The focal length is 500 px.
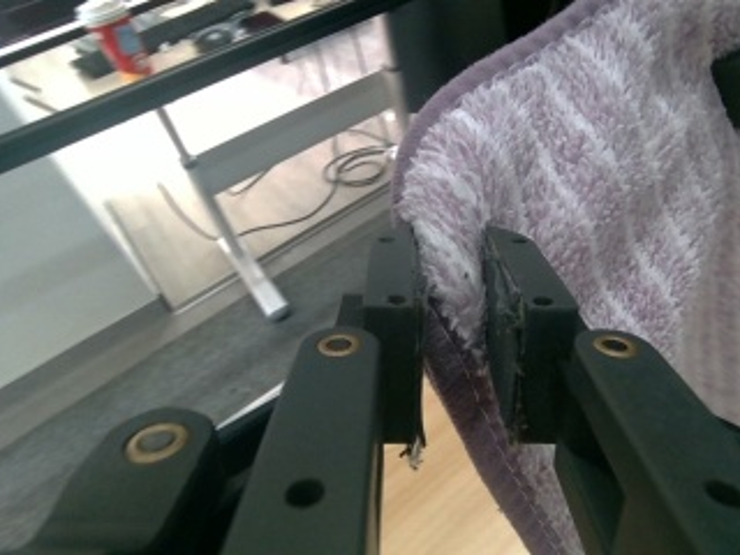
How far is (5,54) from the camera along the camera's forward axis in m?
1.09

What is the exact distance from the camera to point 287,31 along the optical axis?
87.5cm

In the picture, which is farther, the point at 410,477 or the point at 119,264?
the point at 119,264

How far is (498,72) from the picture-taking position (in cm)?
12.4

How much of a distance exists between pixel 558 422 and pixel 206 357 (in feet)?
4.89

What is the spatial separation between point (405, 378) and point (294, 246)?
169.8 cm

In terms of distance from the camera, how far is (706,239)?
0.14 m

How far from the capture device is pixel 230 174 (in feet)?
5.29

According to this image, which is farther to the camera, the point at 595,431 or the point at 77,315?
the point at 77,315

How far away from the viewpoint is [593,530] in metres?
0.06

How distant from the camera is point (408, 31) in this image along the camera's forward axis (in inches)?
64.10

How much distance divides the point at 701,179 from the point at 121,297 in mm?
1611

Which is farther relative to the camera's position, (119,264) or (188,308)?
(188,308)

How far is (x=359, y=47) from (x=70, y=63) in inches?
43.75

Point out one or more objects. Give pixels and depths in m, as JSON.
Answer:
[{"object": "fluffy towel", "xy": [620, 197], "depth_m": 0.133}]

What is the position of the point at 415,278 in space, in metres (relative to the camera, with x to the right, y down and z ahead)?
(0.008, 0.000, 0.087)

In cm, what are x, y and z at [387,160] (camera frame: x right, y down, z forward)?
(7.4, -47.1, 203.1)

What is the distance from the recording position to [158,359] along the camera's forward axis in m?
1.50
